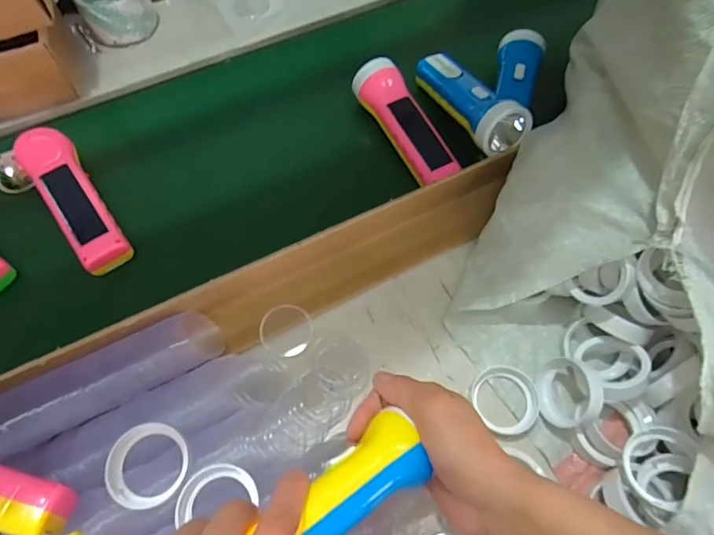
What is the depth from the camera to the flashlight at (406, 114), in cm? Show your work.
Edge pixels: (364, 64), (439, 181)
Physical size parallel to the image plane ≈ 14.7 cm
Size in the image = √((439 - 364)² + (181 - 64)²) = 139 px
Focal length ≈ 470 px
Distance from the camera = focal length × physical size / size in the image = 470 × 14.7 / 139 = 49.7 cm
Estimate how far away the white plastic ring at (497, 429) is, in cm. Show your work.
Edge pixels: (503, 365), (504, 436)
Physical size parallel to the image plane ≈ 5.8 cm
Size in the image = √((504 - 503)² + (436 - 365)²) = 71 px
Distance from the camera = focal length × physical size / size in the image = 470 × 5.8 / 71 = 38.4 cm
